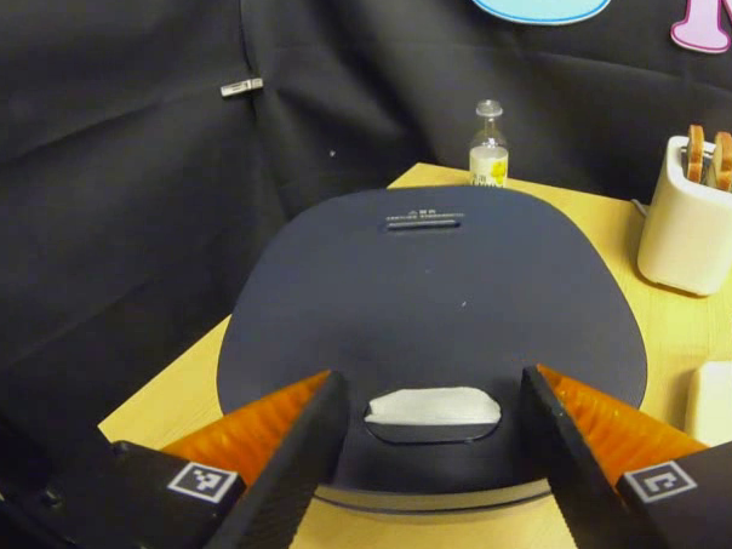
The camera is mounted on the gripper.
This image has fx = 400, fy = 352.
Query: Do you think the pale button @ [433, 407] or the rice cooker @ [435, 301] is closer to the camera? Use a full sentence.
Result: For the pale button @ [433, 407] versus the rice cooker @ [435, 301], closer to the camera is the pale button.
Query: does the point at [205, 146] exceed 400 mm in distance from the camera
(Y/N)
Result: Y.
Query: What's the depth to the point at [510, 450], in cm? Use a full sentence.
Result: From the lens, the point at [510, 450] is about 13 cm away.
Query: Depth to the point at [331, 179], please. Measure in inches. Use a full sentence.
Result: The distance from the camera to the point at [331, 179] is 35 in.
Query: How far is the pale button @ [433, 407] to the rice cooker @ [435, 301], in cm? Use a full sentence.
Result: Going straight from the pale button @ [433, 407] to the rice cooker @ [435, 301] covers 6 cm.
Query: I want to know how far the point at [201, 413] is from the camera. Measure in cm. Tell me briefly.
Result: The point at [201, 413] is at a depth of 36 cm.
